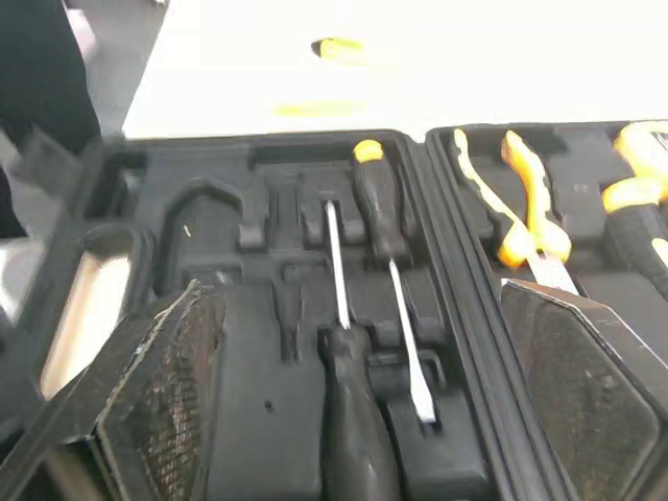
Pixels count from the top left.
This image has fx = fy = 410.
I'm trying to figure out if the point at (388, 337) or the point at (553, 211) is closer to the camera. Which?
Between the point at (388, 337) and the point at (553, 211), the one more in the foreground is the point at (388, 337).
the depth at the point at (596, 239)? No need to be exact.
Along the camera's viewing axis, the point at (596, 239) is 21 centimetres out.
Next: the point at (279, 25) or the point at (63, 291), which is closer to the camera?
Between the point at (279, 25) and the point at (63, 291), the one that comes first in depth is the point at (63, 291).
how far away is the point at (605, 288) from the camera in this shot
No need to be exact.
Along the camera's viewing axis, the point at (605, 288) is 19 centimetres out.
